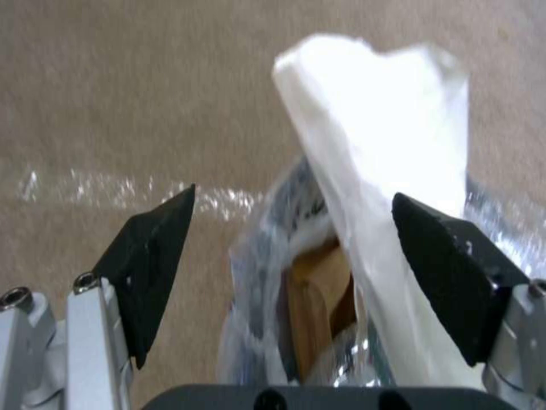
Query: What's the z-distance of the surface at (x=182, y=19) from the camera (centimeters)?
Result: 57.3 cm
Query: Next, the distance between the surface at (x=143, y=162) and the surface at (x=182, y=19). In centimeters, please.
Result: 26.9 cm
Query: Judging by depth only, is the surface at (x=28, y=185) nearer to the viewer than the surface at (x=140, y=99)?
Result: Yep
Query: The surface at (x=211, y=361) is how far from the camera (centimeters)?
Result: 37.5 cm
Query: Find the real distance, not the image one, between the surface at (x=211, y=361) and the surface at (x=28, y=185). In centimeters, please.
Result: 32.3 cm
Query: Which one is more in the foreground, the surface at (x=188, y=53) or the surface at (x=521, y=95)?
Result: The surface at (x=188, y=53)
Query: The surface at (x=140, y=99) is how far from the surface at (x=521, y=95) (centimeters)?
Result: 105.2 cm
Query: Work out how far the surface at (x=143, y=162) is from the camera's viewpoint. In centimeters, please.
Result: 44.6 cm
